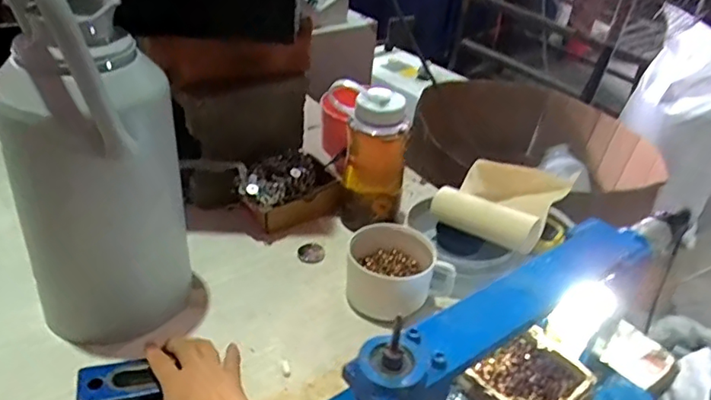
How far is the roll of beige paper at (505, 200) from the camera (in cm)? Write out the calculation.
Opposite edges: (438, 190), (543, 232)
Actual span ≈ 16.0 cm
Apparent span = √((543 - 438)² + (232 - 190)²) = 113 px
Focal length ≈ 560 px
Distance from the camera = focal length · actual span / apparent span = 560 · 16.0 / 113 = 79.3 cm
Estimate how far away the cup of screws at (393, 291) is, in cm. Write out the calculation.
Opposite edges: (346, 273), (456, 273)
Actual span ≈ 14.2 cm
Apparent span = 456 - 346 = 110 px
Distance from the camera = focal length · actual span / apparent span = 560 · 14.2 / 110 = 72.3 cm
